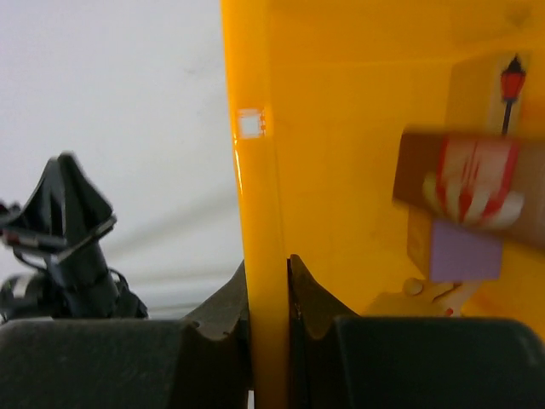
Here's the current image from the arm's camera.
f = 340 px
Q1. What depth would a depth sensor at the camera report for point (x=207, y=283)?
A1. 88.8 cm.

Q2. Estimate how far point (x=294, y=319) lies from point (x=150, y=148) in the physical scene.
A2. 70.5 cm.

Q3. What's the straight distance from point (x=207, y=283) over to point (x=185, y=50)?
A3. 56.1 cm.

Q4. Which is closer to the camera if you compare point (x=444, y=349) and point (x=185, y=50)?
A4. Point (x=444, y=349).

